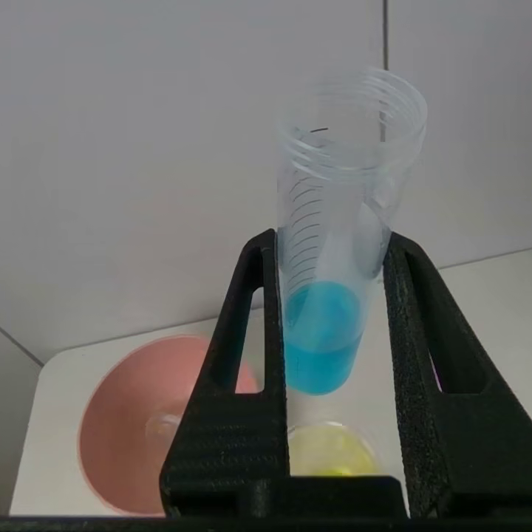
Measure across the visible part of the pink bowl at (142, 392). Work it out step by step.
Physical span ≈ 13.6 cm
Edge pixels: (111, 506), (157, 340)
Span in the image = √((157 - 111)² + (506 - 340)²) = 172 px
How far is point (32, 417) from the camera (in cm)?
49.0
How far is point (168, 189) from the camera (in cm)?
38.5
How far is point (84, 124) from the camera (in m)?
0.330
